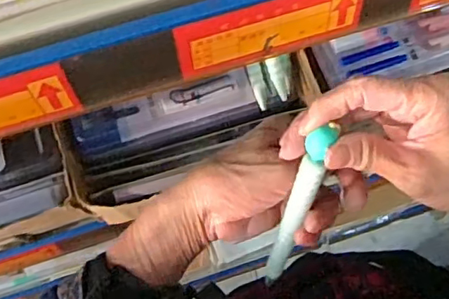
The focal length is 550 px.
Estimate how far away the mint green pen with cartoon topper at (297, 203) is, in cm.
33.1
